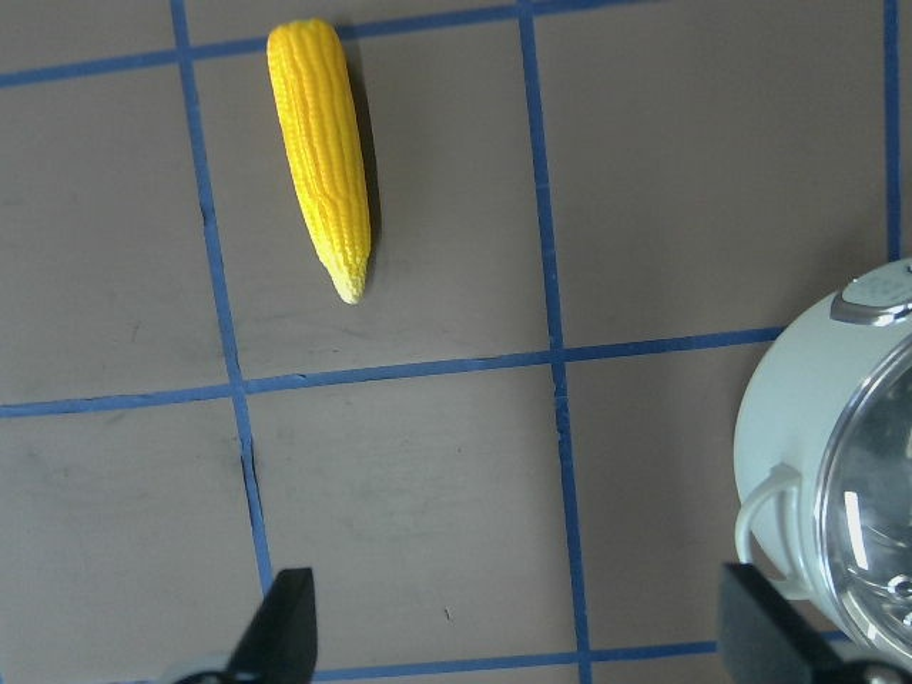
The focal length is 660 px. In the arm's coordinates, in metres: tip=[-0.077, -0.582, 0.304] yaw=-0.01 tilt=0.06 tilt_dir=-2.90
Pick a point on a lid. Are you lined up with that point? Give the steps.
Lid: at (878, 559)
Going straight down, the gripper lands at: (502, 373)
Offset right in the picture ~ 0.194 m
Offset up in the picture ~ -0.079 m
Picture right, in the arm's axes = (cos(yaw), sin(yaw)) = (cos(-0.01), sin(-0.01)) = (1.000, -0.010)
Picture up, in the arm's axes = (-sin(yaw), cos(yaw)) = (0.010, 1.000)
Move = offset right * picture right + offset up * picture up = 0.194 * (1.000, -0.010) + (-0.079) * (0.010, 1.000) = (0.193, -0.081) m
New position = tip + move = (-0.077, -0.582) + (0.193, -0.081) = (0.116, -0.663) m
Length of the move = sqrt(0.193**2 + (-0.081)**2) = 0.209 m
Lined up (within 0.02 m)? 0.209 >= 0.02, so no
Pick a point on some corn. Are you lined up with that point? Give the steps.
Corn: at (315, 106)
Going straight down, the gripper lands at: (502, 373)
Offset right in the picture ~ -0.114 m
Offset up in the picture ~ 0.175 m
Picture right, in the arm's axes = (cos(yaw), sin(yaw)) = (cos(-0.01), sin(-0.01)) = (1.000, -0.010)
Picture up, in the arm's axes = (-sin(yaw), cos(yaw)) = (0.010, 1.000)
Move = offset right * picture right + offset up * picture up = -0.114 * (1.000, -0.010) + 0.175 * (0.010, 1.000) = (-0.112, 0.176) m
New position = tip + move = (-0.077, -0.582) + (-0.112, 0.176) = (-0.189, -0.406) m
Length of the move = sqrt((-0.112)**2 + 0.176**2) = 0.209 m
Lined up (within 0.02 m)? 0.209 >= 0.02, so no
